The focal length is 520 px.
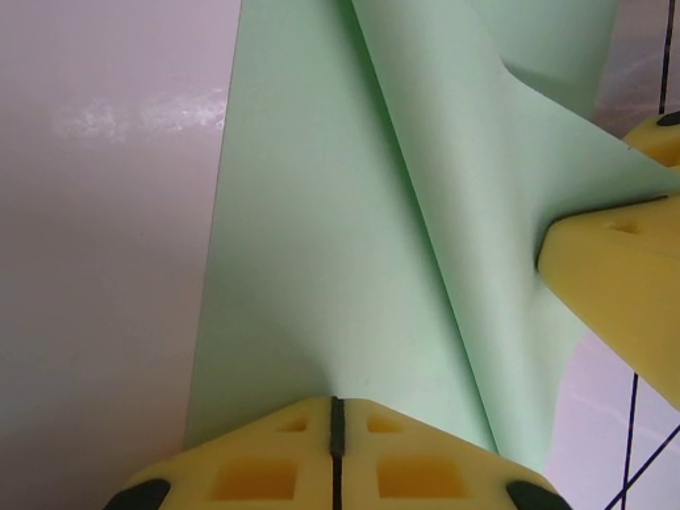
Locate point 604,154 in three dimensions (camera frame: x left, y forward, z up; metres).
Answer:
(-0.051, 0.099, 0.019)

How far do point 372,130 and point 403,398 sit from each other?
0.056 meters

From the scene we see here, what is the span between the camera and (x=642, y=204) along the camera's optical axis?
0.326 ft

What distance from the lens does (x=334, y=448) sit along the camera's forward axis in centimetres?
7.5

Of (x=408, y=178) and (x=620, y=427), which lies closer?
(x=408, y=178)

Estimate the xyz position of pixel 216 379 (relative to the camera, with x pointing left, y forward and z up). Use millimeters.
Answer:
(19, 80, -19)

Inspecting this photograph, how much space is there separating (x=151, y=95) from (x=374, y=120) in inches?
1.50

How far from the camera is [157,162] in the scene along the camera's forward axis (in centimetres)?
6.7

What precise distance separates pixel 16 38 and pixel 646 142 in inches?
4.73

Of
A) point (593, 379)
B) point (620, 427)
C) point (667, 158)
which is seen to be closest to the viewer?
point (667, 158)

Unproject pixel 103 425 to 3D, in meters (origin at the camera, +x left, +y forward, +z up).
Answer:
(0.032, 0.071, -0.023)

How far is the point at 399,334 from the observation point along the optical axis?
0.344 feet

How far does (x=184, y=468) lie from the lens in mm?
68

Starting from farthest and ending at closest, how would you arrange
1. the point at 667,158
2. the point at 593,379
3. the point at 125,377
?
the point at 593,379 → the point at 667,158 → the point at 125,377

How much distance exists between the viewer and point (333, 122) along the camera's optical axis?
0.083 metres

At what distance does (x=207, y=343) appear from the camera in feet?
0.256

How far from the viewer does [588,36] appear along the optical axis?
0.124 metres

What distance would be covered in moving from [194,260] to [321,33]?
0.129 ft

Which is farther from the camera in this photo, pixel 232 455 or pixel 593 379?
pixel 593 379

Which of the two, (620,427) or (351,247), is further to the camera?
(620,427)

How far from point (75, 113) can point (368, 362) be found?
0.066m

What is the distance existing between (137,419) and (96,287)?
0.82 inches

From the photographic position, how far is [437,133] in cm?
8.6
